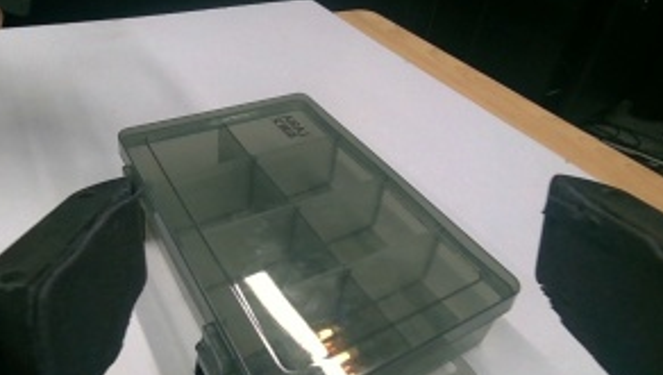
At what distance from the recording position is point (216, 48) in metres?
0.498

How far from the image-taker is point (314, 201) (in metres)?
0.267

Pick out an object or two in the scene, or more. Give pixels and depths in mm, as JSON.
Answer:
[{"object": "orange-brown glint", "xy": [334, 346], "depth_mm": 200}]

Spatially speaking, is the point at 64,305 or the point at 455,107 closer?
the point at 64,305

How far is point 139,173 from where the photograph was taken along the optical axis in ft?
0.865

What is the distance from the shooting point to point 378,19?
2.229 feet

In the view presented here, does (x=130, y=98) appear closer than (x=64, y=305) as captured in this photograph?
No

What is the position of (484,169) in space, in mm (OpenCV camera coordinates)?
(118, -14, 391)

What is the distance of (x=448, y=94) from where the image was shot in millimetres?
485

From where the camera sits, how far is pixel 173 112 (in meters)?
0.394

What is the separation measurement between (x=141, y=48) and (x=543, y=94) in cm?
135.9

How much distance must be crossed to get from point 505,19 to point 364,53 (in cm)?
111.9

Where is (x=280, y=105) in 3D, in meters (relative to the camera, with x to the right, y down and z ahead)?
(-0.036, -0.057, 0.341)

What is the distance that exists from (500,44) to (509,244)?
1346mm

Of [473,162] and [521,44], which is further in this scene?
[521,44]

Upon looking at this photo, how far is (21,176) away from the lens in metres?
0.310

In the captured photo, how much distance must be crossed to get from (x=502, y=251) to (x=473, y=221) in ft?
0.094

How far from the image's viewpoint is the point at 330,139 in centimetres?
32.0
